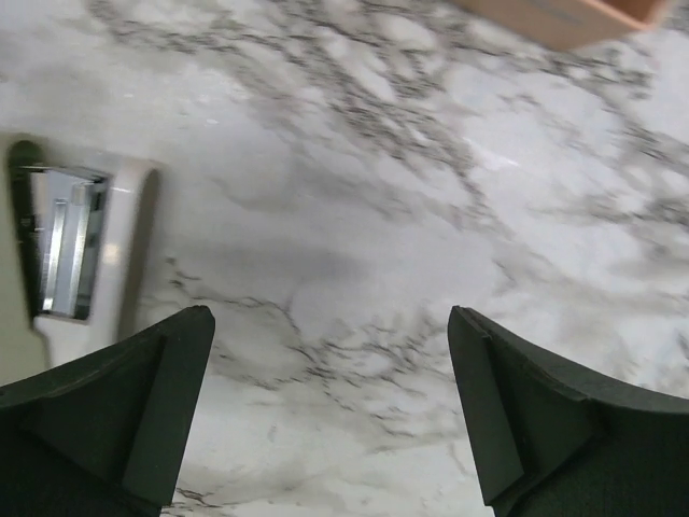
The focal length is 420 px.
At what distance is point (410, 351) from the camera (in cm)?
20.8

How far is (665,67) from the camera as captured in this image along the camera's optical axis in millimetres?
189

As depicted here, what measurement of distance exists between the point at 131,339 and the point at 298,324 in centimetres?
9.3

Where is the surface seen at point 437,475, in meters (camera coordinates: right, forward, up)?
(0.050, 0.235, -0.119)

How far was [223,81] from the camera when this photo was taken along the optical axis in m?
0.160

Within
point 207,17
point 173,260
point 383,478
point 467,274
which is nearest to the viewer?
point 207,17

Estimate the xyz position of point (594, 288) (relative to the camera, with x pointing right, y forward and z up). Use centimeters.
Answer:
(12.8, 21.7, -1.3)

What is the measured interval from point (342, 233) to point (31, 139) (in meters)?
0.123

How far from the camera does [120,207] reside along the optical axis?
0.166 metres

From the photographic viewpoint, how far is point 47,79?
149 mm

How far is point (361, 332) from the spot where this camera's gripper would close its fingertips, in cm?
5.5

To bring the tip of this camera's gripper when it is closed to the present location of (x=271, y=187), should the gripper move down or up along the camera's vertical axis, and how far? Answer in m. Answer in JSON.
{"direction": "up", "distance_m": 0.050}

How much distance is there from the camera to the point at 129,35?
0.150m

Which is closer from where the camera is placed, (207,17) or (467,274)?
(207,17)

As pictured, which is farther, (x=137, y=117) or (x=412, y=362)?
(x=412, y=362)

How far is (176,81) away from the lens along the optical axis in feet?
0.514

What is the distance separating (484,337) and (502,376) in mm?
14

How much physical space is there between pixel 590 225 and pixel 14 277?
0.837ft

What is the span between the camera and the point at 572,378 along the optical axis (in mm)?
82

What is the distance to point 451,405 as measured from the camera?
22.3 centimetres

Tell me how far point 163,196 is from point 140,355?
8.9cm

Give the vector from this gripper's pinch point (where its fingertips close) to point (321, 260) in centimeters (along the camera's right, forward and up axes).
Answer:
(-0.5, 3.8, 2.0)

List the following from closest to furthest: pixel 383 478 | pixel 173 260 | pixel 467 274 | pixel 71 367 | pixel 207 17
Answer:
1. pixel 71 367
2. pixel 207 17
3. pixel 173 260
4. pixel 467 274
5. pixel 383 478

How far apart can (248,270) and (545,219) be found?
5.53 inches

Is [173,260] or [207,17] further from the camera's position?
[173,260]

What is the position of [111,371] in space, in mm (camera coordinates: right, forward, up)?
(-49, 87, -22)

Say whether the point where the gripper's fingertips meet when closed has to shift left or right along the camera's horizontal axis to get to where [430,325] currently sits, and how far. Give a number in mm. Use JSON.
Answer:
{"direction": "right", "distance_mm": 47}
